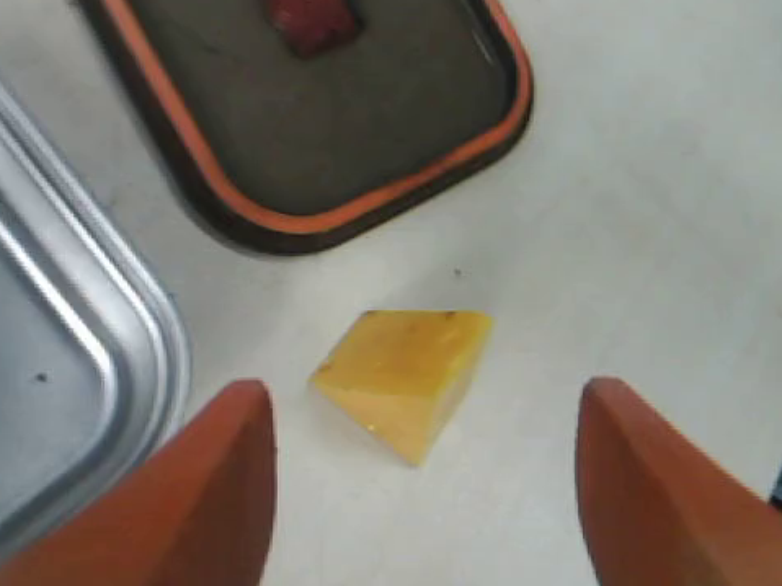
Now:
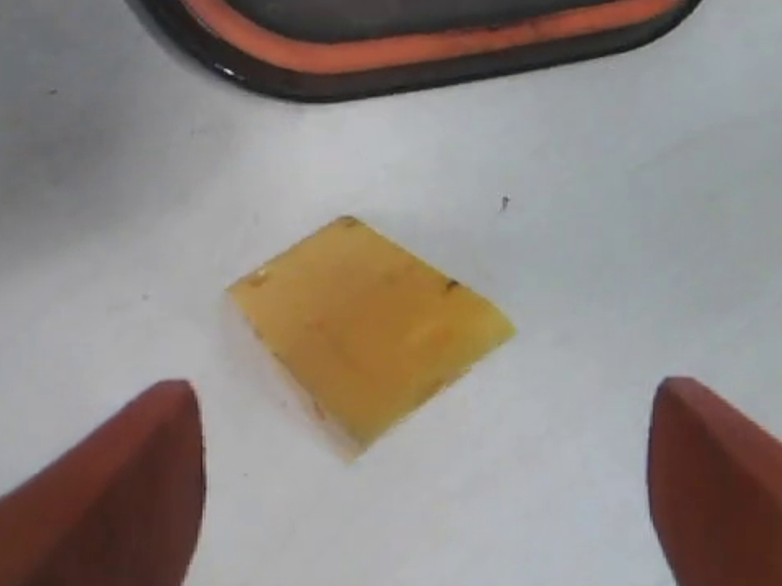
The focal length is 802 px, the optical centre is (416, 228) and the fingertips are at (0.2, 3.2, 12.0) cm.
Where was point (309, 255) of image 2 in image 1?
[354, 338]
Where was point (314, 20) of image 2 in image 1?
[314, 200]
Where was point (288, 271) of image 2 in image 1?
[344, 353]
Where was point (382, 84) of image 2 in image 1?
[361, 225]
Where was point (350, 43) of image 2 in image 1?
[338, 207]
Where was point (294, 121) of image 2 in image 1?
[317, 264]
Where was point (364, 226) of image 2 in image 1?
[380, 311]
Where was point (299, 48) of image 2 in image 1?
[311, 219]
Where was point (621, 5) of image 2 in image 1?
[485, 133]
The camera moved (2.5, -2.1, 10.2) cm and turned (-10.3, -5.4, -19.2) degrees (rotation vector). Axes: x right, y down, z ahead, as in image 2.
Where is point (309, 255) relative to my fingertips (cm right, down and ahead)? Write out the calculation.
In image 1: (354, 338)
Lens distortion: small
With the camera's turn undone = (354, 338) rotated by (10.3, 5.4, 19.2) degrees = (420, 182)
Shift in x = 420 - 309 = 111 px
Pixels from centre = 420 - 416 = 4 px
Depth = (focal length · move right - pixels from centre · move ahead) / shift = (802 · 2.5 - 4 · 10.2) / 111 = (2005 - 40.8) / 111 = 1964.2 / 111 = 17.7 cm
Right of the camera = (x - centre x) · depth / focal length = (309 - 416) · 17.7 / 802 = -2.4 cm
Down from the camera = (y - centre y) · depth / focal length = (255 - 228) · 17.7 / 802 = 0.6 cm
From the fingertips = (right, down, depth) - fingertips = (-2.4, 0.6, 17.7) - (0.2, 3.2, 12.0) = (-2.6, -2.6, 5.7) cm
If I closed now, would that point be between the fingertips? no
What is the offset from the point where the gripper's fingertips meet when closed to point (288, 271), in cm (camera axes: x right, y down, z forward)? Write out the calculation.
In image 1: (344, 353)
Lens distortion: small
With the camera's turn undone = (344, 353) rotated by (10.3, 5.4, 19.2) degrees = (406, 192)
Shift in x = 406 - 288 = 118 px
Pixels from centre = 406 - 416 = -10 px
Depth = (focal length · move right - pixels from centre · move ahead) / shift = (802 · 2.5 - (-10) · 10.2) / 118 = (2005 - (-102)) / 118 = 2107 / 118 = 17.9 cm
Right of the camera = (x - centre x) · depth / focal length = (288 - 416) · 17.9 / 802 = -2.9 cm
Down from the camera = (y - centre y) · depth / focal length = (271 - 228) · 17.9 / 802 = 1.0 cm
From the fingertips = (right, down, depth) - fingertips = (-2.9, 1.0, 17.9) - (0.2, 3.2, 12.0) = (-3.1, -2.2, 5.9) cm
If I closed now, would that point be between the fingertips? no
